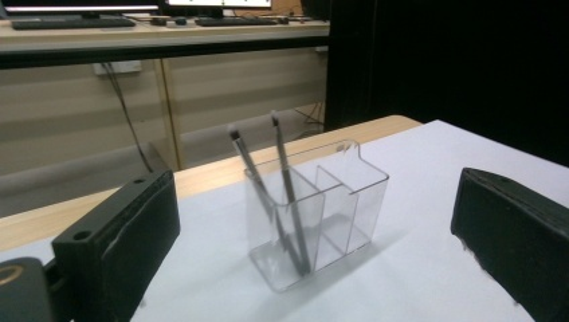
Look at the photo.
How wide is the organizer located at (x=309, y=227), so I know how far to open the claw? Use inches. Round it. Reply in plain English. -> The breadth of the organizer located at (x=309, y=227) is about 6 in.
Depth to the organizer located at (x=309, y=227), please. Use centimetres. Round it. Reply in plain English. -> From where the picture was taken, the organizer located at (x=309, y=227) is about 24 cm away.
